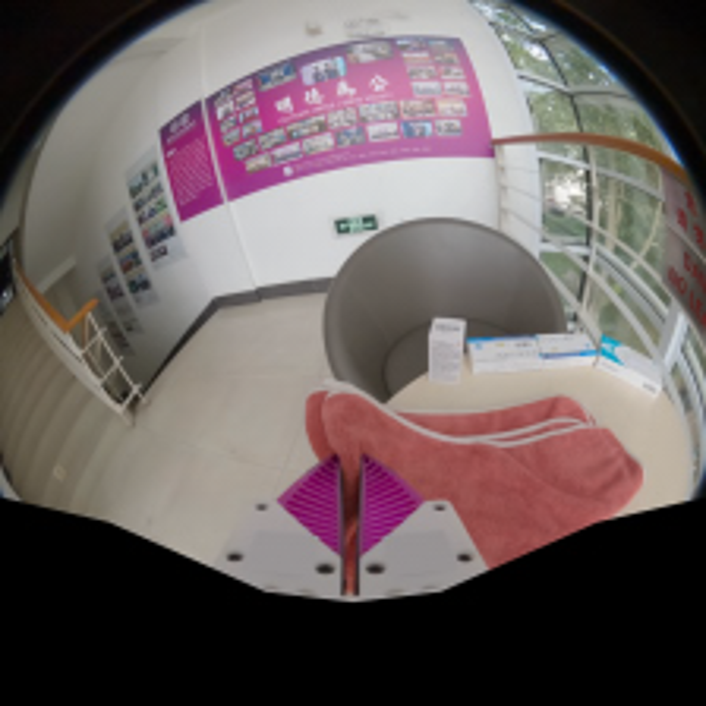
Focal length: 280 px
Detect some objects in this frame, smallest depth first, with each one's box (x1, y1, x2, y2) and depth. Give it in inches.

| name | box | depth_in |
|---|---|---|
| small white box | [429, 318, 466, 385] | 12.6 |
| small white box | [536, 334, 599, 369] | 12.7 |
| small white box | [466, 337, 542, 372] | 14.0 |
| gray tub chair | [325, 217, 567, 403] | 36.2 |
| purple wall poster | [161, 101, 224, 221] | 66.6 |
| green exit sign | [334, 214, 378, 236] | 79.3 |
| purple wall poster | [126, 148, 186, 268] | 85.9 |

